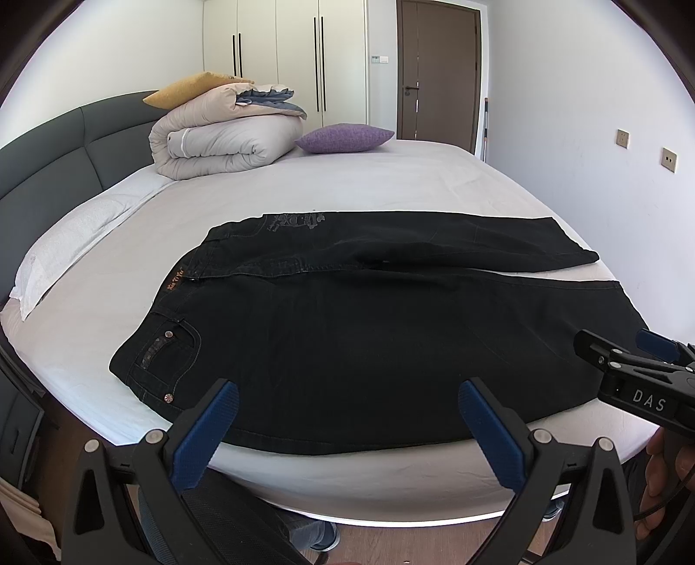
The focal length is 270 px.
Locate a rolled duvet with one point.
(225,139)
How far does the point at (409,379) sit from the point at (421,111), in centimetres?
Approximately 334.1 cm.
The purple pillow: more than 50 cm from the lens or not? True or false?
True.
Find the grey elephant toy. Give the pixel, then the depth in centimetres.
Can't see any grey elephant toy.
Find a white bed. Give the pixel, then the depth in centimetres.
(369,186), 66.1 cm
